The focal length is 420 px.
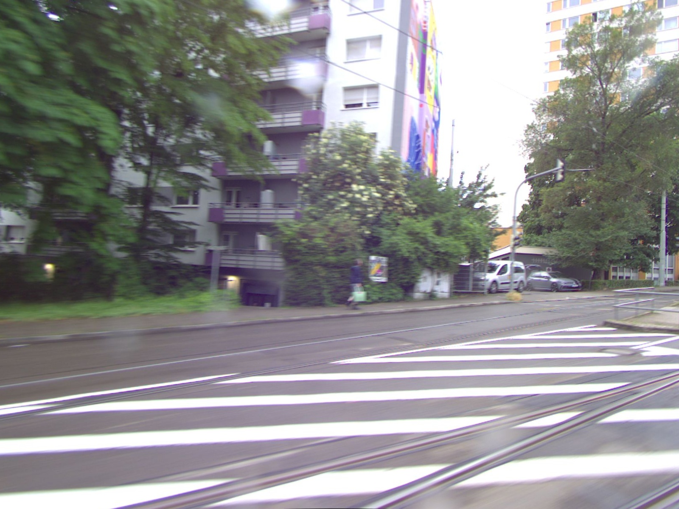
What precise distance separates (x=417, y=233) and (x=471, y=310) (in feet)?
15.8

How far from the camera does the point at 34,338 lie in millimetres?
8703

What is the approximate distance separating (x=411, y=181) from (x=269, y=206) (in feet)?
28.9

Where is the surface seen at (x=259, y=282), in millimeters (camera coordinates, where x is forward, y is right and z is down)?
(25638, -4951, 1654)

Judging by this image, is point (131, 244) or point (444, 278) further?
point (444, 278)

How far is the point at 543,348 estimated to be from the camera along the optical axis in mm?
7640

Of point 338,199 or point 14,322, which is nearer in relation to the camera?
point 14,322

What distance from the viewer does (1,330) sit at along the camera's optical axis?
28.8ft

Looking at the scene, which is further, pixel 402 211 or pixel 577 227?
pixel 577 227

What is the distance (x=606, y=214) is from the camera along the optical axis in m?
30.7

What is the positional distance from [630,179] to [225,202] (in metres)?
31.3

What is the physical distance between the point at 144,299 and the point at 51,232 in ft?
12.6

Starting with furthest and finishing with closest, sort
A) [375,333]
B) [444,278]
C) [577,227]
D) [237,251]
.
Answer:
[577,227], [237,251], [444,278], [375,333]

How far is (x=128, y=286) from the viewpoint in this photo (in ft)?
53.9

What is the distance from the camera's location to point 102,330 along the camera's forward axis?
9488mm

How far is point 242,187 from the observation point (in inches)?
1040

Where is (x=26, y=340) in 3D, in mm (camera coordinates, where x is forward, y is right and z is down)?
(8618, -6477, 1709)

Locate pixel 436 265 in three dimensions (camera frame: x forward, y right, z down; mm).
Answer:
(19193, 4449, 489)

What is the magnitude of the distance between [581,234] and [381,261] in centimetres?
1813

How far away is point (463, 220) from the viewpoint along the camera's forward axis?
20.4 m

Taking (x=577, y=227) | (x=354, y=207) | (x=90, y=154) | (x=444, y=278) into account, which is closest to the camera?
(x=90, y=154)

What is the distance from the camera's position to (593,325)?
10398 millimetres

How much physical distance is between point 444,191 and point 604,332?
533 inches
